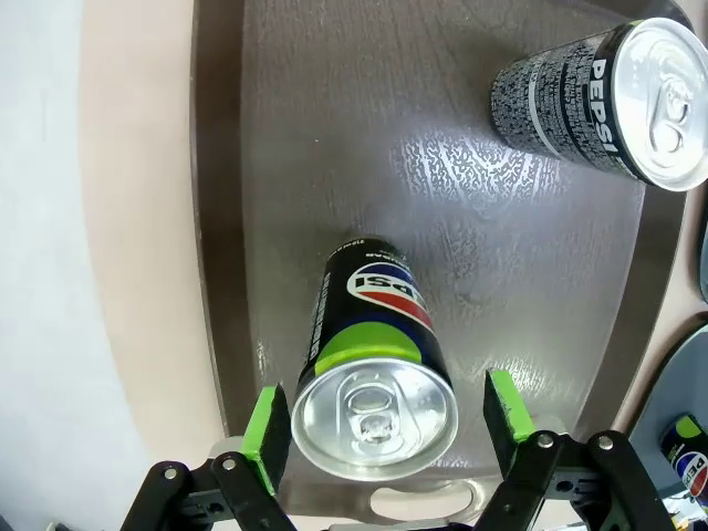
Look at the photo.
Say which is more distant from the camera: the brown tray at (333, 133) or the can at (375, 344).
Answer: brown tray
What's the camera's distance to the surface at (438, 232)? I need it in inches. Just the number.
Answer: 8.6
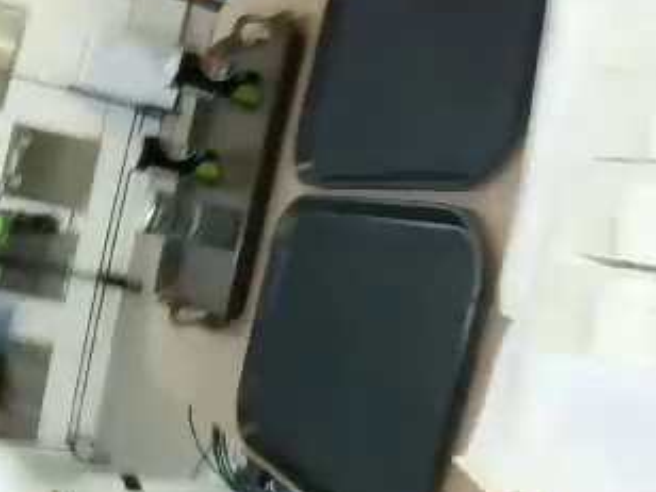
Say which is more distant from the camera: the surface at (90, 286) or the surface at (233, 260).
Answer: surface at (90, 286)
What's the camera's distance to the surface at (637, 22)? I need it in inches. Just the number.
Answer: 16.4
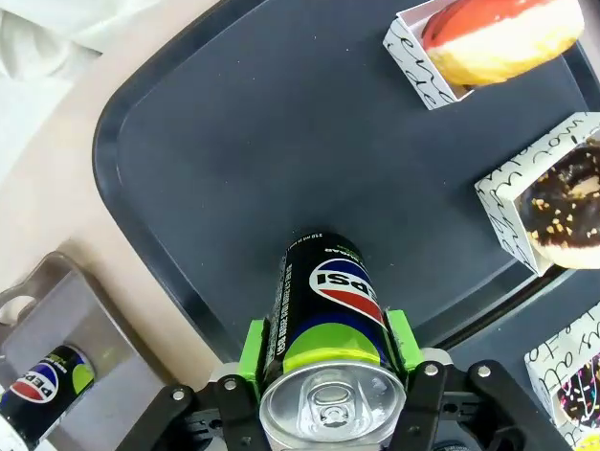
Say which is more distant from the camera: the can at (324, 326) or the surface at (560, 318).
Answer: surface at (560, 318)
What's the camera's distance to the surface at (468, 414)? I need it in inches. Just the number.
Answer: 3.4
